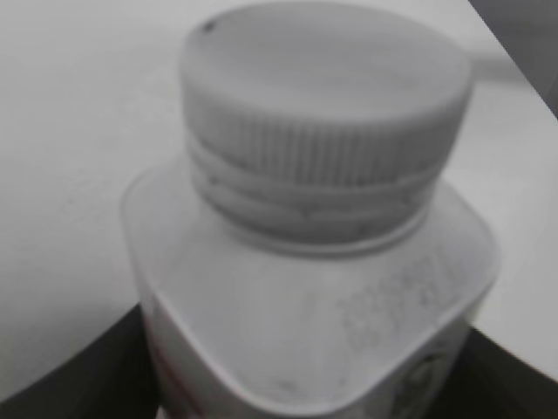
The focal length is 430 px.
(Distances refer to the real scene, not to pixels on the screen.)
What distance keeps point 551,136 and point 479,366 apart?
0.783ft

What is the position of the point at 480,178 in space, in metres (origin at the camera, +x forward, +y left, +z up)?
(0.232, -0.108, 0.009)

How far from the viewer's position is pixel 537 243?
199mm

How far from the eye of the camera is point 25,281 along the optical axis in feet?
0.52

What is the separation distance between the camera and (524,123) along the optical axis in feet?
0.91

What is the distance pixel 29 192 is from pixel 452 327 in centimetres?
18.1

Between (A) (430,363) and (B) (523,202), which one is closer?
(A) (430,363)

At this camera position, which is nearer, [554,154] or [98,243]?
[98,243]

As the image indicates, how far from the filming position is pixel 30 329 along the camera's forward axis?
14.5cm

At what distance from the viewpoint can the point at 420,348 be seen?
0.10 metres

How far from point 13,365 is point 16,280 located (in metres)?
0.03

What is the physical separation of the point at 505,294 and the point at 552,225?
0.192ft

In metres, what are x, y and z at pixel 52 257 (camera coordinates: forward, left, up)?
(0.166, 0.087, -0.024)

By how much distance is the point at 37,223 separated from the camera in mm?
179

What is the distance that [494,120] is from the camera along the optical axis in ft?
0.91

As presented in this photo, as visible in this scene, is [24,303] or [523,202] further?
[523,202]

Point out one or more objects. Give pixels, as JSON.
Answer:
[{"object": "cap", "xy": [323, 113]}, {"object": "bottle", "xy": [315, 305]}]

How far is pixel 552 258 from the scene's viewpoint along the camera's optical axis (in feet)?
0.64
